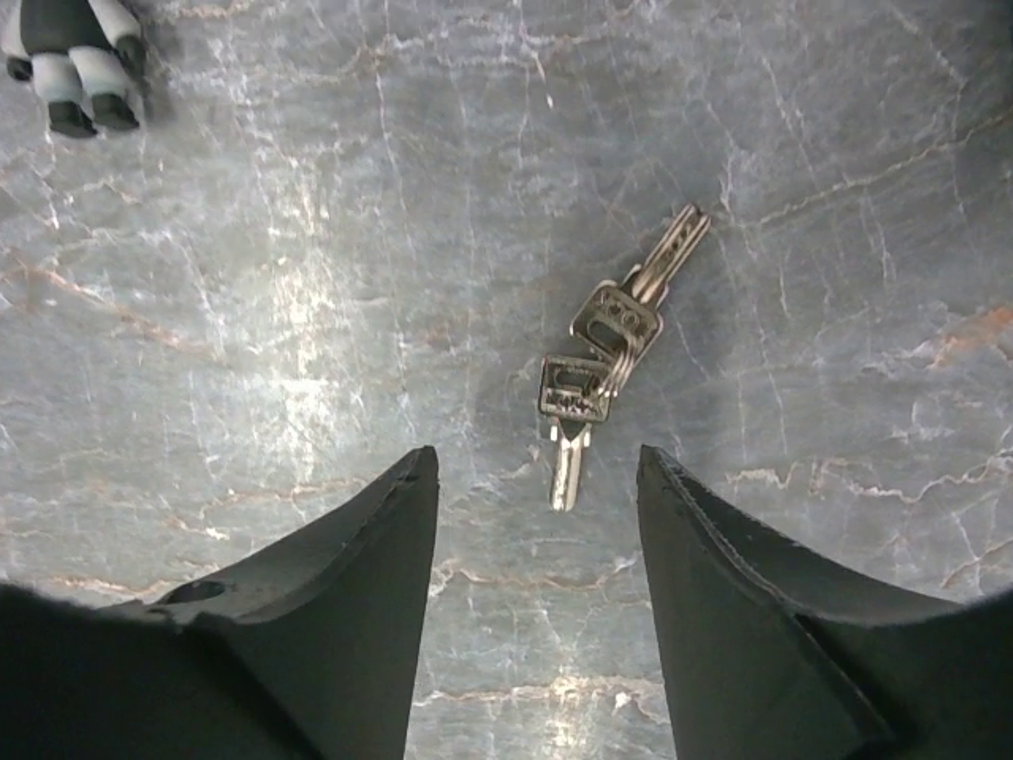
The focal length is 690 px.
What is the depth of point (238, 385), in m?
0.172
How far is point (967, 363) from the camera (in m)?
0.164
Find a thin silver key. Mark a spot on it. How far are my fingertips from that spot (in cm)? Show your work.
Where the fingertips would meet: pixel (537, 461), depth ≈ 14.9 cm
Thin silver key: pixel (572, 434), depth ≈ 17.3 cm
Ahead = object depth - fingertip depth = 17.3 - 14.9 = 2.4 cm
Right of the fingertips ≈ 0.9 cm
Down from the fingertips ≈ -0.4 cm
Distance = √(ahead² + right² + down²) = √(2.4² + 0.9² + (-0.4)²) = 2.6 cm
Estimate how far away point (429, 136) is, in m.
0.153
